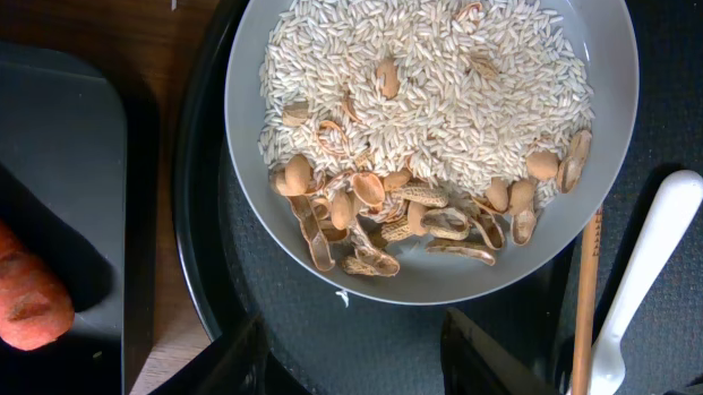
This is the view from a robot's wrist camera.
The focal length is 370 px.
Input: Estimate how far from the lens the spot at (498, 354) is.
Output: 0.068 m
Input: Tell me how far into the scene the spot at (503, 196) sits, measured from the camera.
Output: 0.190 m
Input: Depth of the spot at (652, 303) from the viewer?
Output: 0.212 m
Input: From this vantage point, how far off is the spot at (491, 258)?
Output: 0.200 m
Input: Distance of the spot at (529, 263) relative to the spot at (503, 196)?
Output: 0.040 m
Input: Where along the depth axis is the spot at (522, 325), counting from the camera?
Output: 0.217 m
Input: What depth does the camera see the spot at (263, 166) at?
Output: 0.194 m
